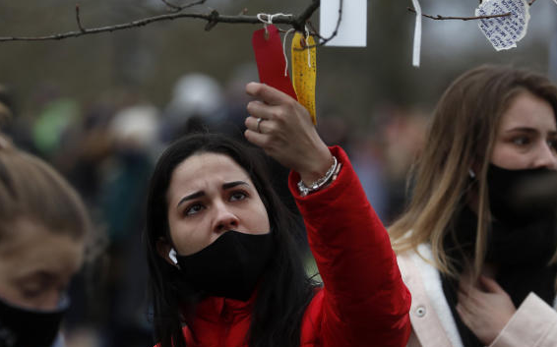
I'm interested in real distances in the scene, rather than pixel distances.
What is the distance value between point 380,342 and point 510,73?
2144 mm

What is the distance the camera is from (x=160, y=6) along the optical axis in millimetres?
13813

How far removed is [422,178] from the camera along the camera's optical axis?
728 cm

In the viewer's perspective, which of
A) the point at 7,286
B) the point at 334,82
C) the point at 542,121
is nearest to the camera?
the point at 7,286

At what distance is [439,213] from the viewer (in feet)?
23.1

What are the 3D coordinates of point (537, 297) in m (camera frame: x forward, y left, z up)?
(6.64, -0.76, -0.37)

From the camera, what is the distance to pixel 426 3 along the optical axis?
41003 mm

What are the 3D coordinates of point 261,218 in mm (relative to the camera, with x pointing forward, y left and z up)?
(5551, 43, -112)

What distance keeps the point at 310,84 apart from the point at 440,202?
212cm

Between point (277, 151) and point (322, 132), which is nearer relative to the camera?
point (277, 151)

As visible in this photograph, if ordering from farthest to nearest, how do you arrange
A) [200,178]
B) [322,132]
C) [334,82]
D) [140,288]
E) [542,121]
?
[334,82] → [322,132] → [140,288] → [542,121] → [200,178]

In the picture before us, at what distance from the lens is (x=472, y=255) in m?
7.00

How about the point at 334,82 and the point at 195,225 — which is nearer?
the point at 195,225

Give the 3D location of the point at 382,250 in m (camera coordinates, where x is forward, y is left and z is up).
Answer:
(4.96, -0.23, -0.17)

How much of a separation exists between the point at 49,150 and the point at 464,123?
17.6 m

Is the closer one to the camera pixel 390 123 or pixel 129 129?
pixel 129 129

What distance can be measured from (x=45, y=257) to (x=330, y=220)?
92 centimetres

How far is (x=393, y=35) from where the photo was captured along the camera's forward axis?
47.8 meters

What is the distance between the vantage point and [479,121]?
699 centimetres

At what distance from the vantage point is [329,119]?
67.1 ft

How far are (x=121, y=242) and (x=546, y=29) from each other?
3283cm

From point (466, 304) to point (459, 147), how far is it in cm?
53

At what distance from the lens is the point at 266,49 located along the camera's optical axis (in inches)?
193
